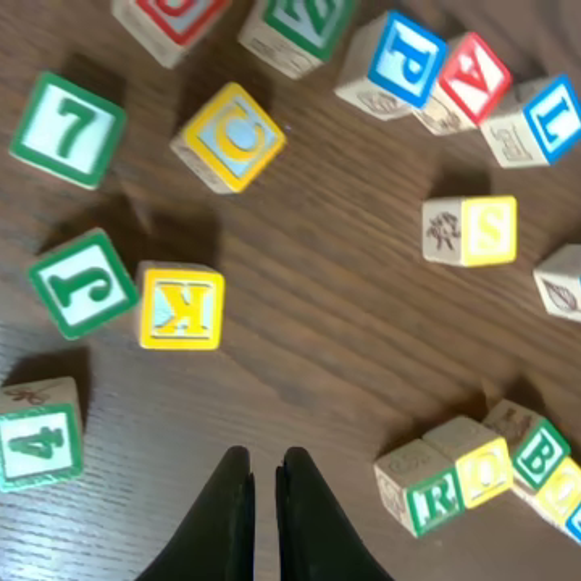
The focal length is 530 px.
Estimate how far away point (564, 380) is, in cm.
30.9
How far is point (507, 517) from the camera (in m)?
0.312
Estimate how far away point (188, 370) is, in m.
0.235
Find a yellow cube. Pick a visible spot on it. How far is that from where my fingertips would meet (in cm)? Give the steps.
Where the fingertips would meet: pixel (256, 477), depth ≈ 9.5 cm
Yellow cube: pixel (231, 139), depth ≈ 19.4 cm
Ahead = object depth - fingertip depth = 19.4 - 9.5 = 9.9 cm
Right of the fingertips ≈ -1.0 cm
Down from the fingertips ≈ -9.0 cm
Straight-line distance = √(ahead² + right² + down²) = √(9.9² + (-1.0)² + (-9.0)²) = 13.4 cm
